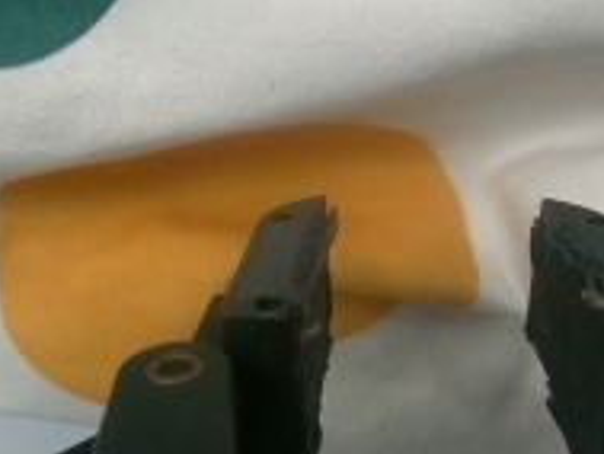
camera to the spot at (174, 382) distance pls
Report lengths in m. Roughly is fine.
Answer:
around 0.07 m
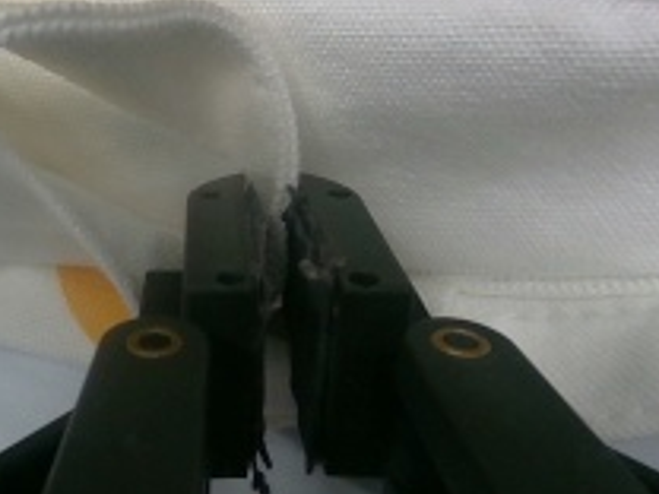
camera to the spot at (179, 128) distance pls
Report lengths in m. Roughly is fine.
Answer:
around 0.09 m
